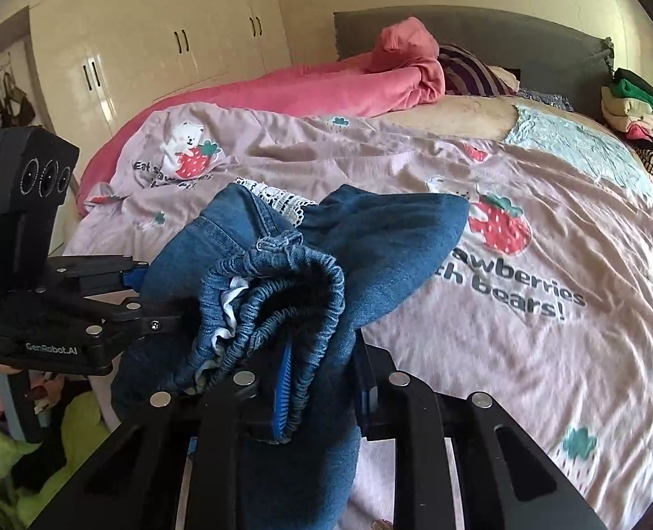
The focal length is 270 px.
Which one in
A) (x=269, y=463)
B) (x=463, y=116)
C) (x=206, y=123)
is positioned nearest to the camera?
(x=269, y=463)

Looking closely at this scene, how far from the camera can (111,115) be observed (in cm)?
133.1

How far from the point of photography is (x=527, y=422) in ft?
0.407

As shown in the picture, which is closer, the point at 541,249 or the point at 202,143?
the point at 541,249

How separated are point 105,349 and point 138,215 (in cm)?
47.7

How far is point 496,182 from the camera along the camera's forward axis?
333 mm

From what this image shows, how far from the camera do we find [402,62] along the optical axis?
85.7 centimetres

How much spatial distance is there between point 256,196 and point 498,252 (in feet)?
0.774

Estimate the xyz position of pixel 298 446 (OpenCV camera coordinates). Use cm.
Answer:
(-1.0, 6.9, 8.7)

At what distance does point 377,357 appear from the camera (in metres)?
0.091

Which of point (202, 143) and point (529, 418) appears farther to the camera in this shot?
point (202, 143)

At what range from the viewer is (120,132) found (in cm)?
57.6

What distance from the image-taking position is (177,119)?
514mm

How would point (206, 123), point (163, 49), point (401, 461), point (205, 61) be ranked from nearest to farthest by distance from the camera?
point (401, 461) < point (206, 123) < point (163, 49) < point (205, 61)

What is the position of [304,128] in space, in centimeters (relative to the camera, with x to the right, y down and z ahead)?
(-4.5, -29.2, 53.6)

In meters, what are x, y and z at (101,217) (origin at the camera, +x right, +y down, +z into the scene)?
(-0.489, -0.103, 0.444)

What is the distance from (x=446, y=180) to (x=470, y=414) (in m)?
0.355

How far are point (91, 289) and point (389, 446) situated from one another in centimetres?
21.1

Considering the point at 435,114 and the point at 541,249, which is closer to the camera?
the point at 541,249

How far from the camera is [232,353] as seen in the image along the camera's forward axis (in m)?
0.098

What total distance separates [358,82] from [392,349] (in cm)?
81.6

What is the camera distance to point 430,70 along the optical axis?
31.18 inches

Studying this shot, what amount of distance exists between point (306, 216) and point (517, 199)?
302 millimetres
